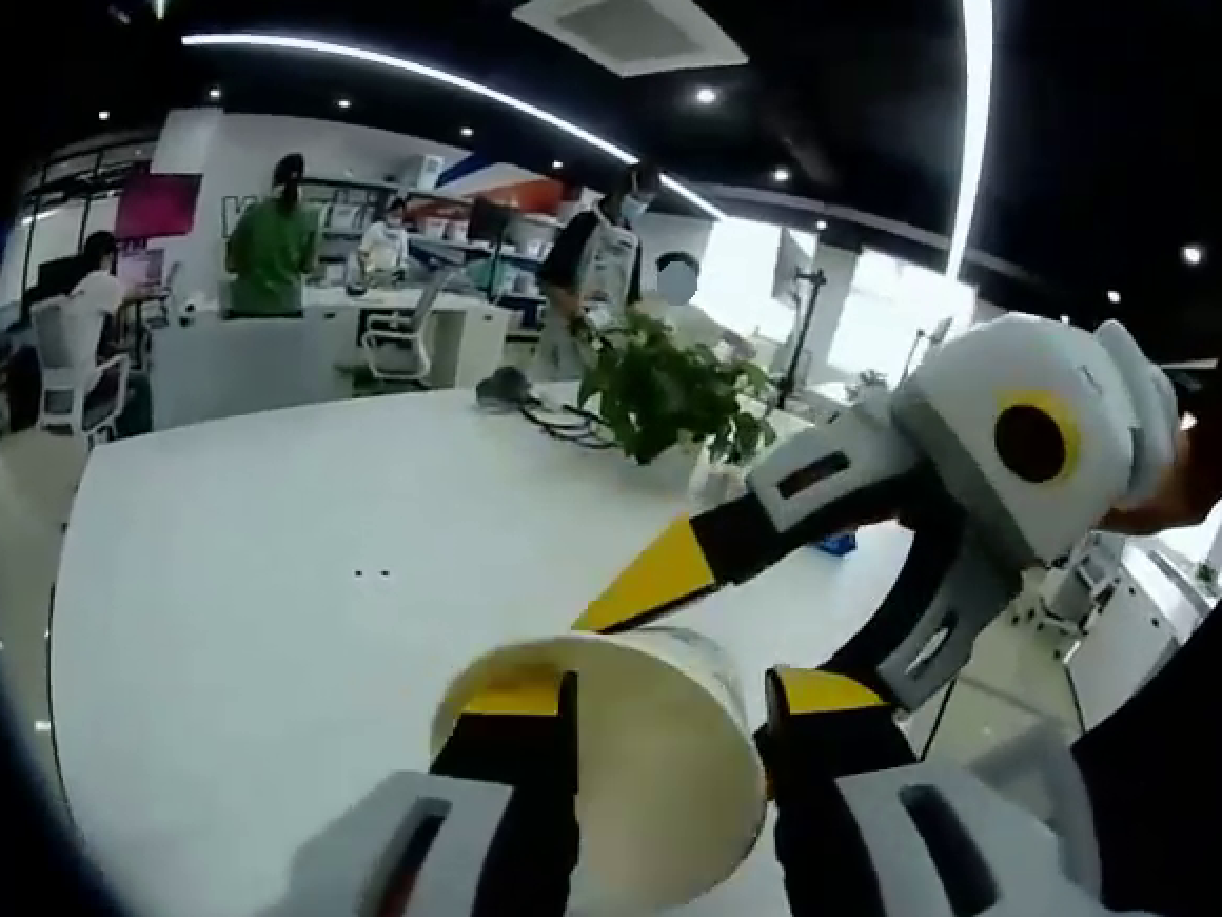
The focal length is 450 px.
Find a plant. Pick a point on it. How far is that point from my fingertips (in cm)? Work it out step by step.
Where the fingertips would meet: at (657, 638), depth ~ 12.4 cm
Plant: at (666, 393), depth ~ 74.3 cm
Forward = object depth - fingertip depth = 74.3 - 12.4 = 61.9 cm
Right of the fingertips ~ 0.4 cm
Down from the fingertips ~ -17.2 cm
Distance = sqrt(forward**2 + right**2 + down**2) = sqrt(61.9**2 + 0.4**2 + (-17.2)**2) = 64.2 cm
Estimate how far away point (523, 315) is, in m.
5.40
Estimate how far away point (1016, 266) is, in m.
3.40
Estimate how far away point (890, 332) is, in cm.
491.0
